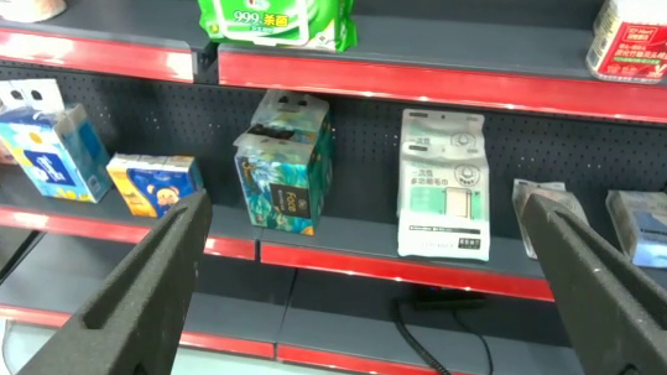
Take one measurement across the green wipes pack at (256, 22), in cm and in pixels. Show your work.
True size ~ 19.0 cm
Endpoints: (201, 22), (352, 22)
Apparent size = 352 - 201 = 151 px
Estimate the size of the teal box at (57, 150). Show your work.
True size ~ 16.6 cm
Endpoints: (26, 173), (92, 126)
Apparent size = sqrt((92 - 26)**2 + (173 - 126)**2) = 81 px
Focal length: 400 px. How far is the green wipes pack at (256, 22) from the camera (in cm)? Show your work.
Depth = focal length * true size / apparent size = 400 * 19.0 / 151 = 50.3 cm
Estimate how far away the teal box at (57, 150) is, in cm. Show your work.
Depth = focal length * true size / apparent size = 400 * 16.6 / 81 = 82.0 cm
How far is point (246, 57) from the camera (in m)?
0.51
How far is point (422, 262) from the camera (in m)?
0.76
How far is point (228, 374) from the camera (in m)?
1.12
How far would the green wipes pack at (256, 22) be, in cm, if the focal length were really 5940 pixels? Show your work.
Depth = focal length * true size / apparent size = 5940 * 19.0 / 151 = 747.4 cm
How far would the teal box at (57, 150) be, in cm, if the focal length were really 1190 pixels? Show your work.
Depth = focal length * true size / apparent size = 1190 * 16.6 / 81 = 243.9 cm
